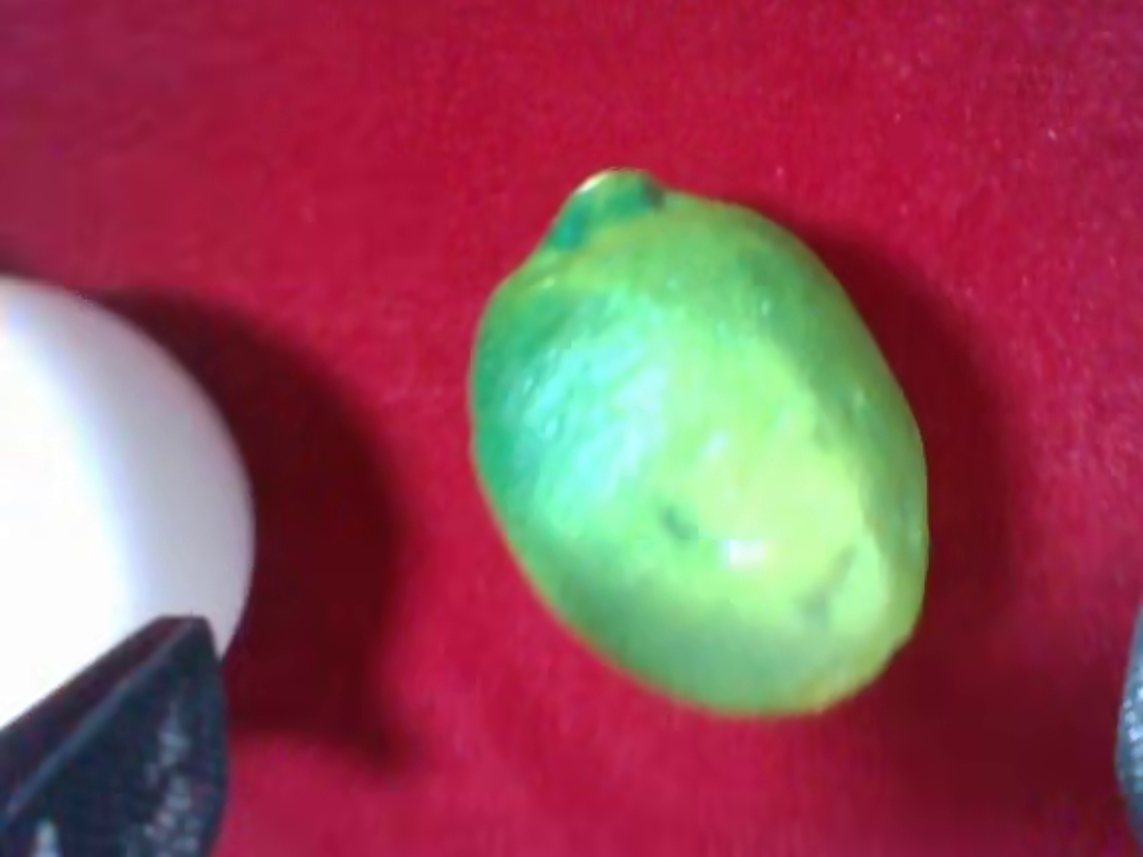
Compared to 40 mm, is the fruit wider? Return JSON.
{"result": true}
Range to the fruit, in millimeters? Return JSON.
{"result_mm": 155}
